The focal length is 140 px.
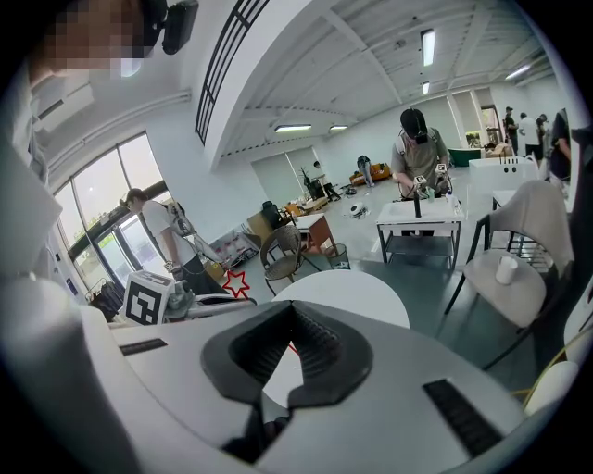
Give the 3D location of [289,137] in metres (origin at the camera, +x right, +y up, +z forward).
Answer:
(-0.198, 3.431, 4.482)

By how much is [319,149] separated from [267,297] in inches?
232.21

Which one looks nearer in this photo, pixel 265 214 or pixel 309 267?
pixel 309 267

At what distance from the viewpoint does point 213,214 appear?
11.475 feet

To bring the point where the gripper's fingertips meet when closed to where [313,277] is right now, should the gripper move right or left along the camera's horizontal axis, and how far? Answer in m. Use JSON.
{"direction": "right", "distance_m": 0.091}

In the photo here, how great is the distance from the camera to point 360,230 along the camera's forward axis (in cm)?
262.5

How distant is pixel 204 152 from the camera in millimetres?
3033

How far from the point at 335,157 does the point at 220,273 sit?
618.9 centimetres

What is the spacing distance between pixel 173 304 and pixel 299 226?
1.863m

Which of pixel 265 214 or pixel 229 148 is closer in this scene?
pixel 229 148

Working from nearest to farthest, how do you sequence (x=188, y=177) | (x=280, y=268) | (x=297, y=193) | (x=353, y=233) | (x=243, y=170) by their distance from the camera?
(x=280, y=268) → (x=353, y=233) → (x=188, y=177) → (x=243, y=170) → (x=297, y=193)

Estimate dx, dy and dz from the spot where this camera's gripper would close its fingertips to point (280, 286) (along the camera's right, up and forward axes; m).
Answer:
(-0.204, -0.726, 1.800)

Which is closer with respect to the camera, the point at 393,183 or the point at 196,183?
the point at 196,183

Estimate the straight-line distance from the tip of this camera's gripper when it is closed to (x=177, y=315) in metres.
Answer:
0.170

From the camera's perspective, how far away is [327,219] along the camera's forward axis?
3.773 metres

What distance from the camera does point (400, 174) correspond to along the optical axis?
111.2cm

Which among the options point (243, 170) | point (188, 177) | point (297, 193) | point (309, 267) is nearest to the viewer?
point (309, 267)

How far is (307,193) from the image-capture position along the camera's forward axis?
5339mm

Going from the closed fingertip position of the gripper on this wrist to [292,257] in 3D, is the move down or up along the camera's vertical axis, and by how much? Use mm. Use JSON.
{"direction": "down", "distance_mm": 220}

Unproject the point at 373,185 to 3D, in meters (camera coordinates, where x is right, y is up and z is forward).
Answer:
(3.067, 1.812, 4.859)

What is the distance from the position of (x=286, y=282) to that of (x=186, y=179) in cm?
367.5

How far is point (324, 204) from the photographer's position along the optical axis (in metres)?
5.111

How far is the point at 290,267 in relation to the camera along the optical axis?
130.0 centimetres

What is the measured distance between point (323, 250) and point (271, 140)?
407.7 cm

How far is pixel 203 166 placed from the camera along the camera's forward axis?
326.5 cm

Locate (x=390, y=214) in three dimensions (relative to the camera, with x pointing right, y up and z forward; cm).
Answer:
(85.9, 16.0, 110.6)

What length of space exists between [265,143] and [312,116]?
5.875ft
